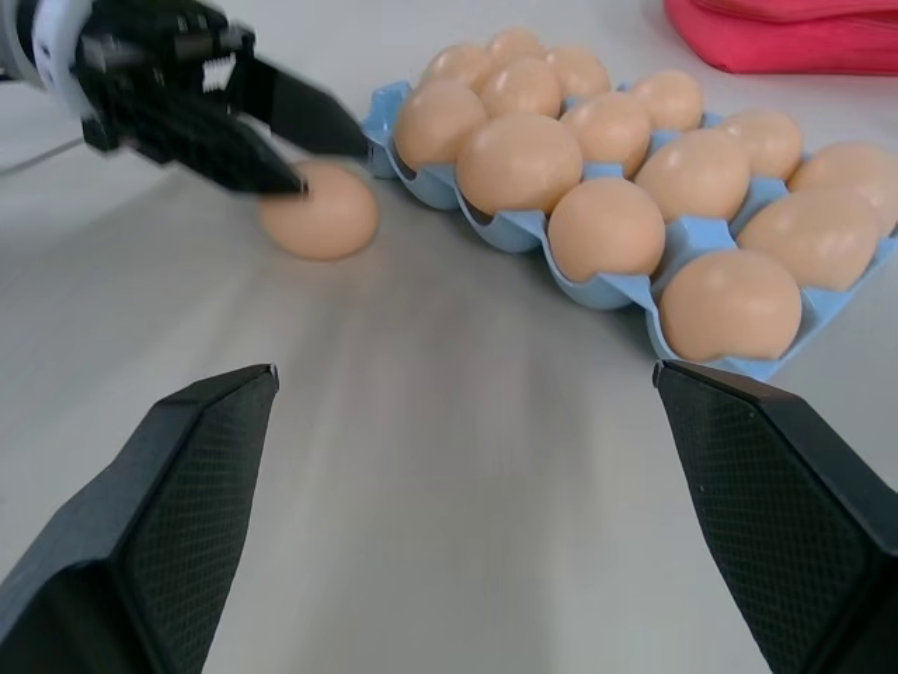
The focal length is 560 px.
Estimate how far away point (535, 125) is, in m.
0.222
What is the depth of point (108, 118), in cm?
20.9
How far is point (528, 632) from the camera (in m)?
0.138
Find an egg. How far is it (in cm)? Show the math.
Position in the image: (522, 160)
Opposite edges: (456, 165), (581, 162)
Span in the image = √((581 - 456)² + (165 - 162)²) = 125 px
Actual span ≈ 5.0 cm
Distance from the camera = focal length · actual span / span in the image = 560 · 5.0 / 125 = 22.4 cm
